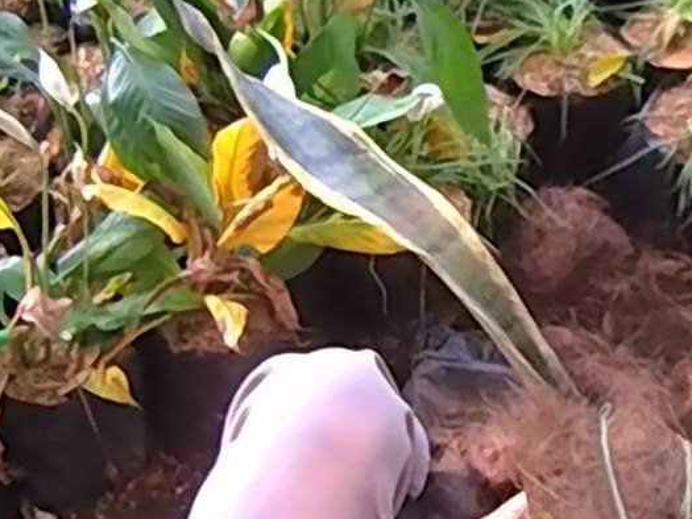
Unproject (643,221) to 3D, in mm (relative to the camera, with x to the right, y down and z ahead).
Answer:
(326, -43, 1068)

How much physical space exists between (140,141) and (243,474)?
1.528ft

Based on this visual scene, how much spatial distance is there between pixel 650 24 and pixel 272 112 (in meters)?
0.865

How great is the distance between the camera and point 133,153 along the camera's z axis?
90.7 cm

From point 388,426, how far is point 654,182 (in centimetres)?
62.0

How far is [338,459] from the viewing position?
0.515 metres

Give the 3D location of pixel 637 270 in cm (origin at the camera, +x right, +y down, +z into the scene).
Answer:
(31.9, 1.1, 107.2)

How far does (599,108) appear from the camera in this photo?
1.107 metres

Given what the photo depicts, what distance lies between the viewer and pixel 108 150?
3.035 ft

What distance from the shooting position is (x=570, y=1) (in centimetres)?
114.0

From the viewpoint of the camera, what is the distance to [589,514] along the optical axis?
0.342 metres

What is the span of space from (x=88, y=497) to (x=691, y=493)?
2.328ft

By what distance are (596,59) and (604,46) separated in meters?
0.025

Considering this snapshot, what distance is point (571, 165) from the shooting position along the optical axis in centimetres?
112.7

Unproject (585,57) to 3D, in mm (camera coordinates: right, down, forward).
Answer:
(278, -238, 1119)

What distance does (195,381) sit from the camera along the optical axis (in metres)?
0.966

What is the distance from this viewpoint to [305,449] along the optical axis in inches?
20.16

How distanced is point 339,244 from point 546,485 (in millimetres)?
603
